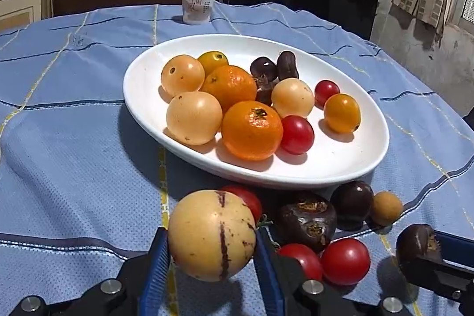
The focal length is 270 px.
The width of the pale yellow fruit located at (x=211, y=234) is 3.6cm.
The camera is separated from the blue cloth located at (x=60, y=196) by 16.3cm.
As far as I can tell, the white plate located at (x=343, y=161) is 21.5cm from the camera.
A straight line from the pale yellow fruit located at (x=211, y=234) to the blue cloth located at (x=60, y=196) would be 11.9cm long.
